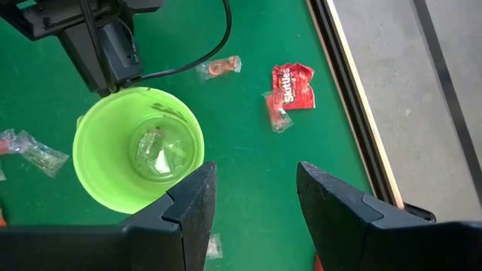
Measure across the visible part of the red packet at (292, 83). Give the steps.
True size: about 7.5 cm
Endpoints: (292, 64), (293, 108)
Size in the image = sqrt((293 - 292)^2 + (108 - 64)^2) = 44 px
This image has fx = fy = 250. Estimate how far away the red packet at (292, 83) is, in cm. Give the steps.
Depth = focal length * true size / size in the image = 250 * 7.5 / 44 = 42.6 cm
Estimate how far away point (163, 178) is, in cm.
38.4
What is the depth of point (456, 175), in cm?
133.9
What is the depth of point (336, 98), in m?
0.428
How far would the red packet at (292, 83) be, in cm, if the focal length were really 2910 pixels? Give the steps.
Depth = focal length * true size / size in the image = 2910 * 7.5 / 44 = 496.0 cm
